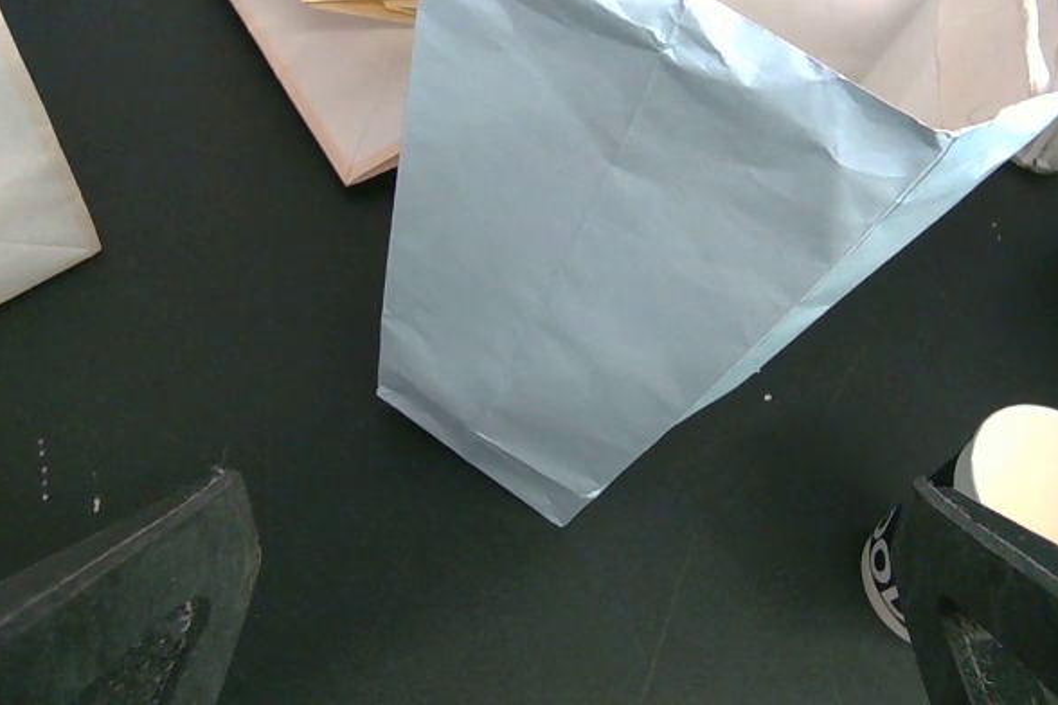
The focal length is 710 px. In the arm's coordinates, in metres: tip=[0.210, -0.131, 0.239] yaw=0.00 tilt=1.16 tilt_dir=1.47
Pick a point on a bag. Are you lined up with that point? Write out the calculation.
Bag: pixel (688, 116)
Where the gripper would land if lowered straight down: below the picture
Gap right in the picture ≈ 0.020 m
Gap up in the picture ≈ 0.085 m
Picture right, in the arm's axes = (cos(yaw), sin(yaw)) = (cos(0.00), sin(0.00)) = (1.000, 0.000)
Picture up, in the arm's axes = (-sin(yaw), cos(yaw)) = (0.000, 1.000)
Move = gap right × picture right + gap up × picture up = 0.020 × (1.000, 0.000) + 0.085 × (0.000, 1.000) = (0.020, 0.085) m
Goal = tip + move = (0.210, -0.131) + (0.020, 0.085) = (0.230, -0.046) m
Length of the move = √(0.020² + 0.085²) = 0.087 m
Lined up (within 0.02 m)? 0.087 ≥ 0.02, so no
